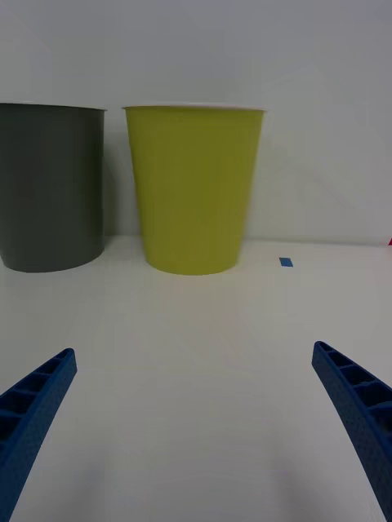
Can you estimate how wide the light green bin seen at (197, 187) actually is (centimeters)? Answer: ~16.8 cm.
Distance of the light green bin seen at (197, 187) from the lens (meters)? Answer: ~0.419 m.
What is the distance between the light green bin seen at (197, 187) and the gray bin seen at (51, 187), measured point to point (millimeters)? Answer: ~194 mm.
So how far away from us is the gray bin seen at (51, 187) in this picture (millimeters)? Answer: ~425 mm.
